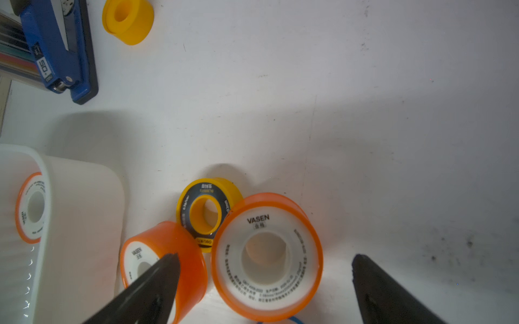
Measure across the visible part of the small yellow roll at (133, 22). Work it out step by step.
Actual size ≈ 5.9 cm
Edge pixels: (102, 22), (152, 22)
Apparent size = 152 - 102 = 50 px
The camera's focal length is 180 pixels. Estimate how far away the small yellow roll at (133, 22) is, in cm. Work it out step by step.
Depth = focal length * actual size / apparent size = 180 * 5.9 / 50 = 21.2 cm
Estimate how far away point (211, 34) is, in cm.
18.4
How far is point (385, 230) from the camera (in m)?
0.126
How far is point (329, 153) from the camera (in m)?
0.141
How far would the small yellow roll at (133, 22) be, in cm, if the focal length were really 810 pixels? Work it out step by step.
Depth = focal length * actual size / apparent size = 810 * 5.9 / 50 = 95.6 cm
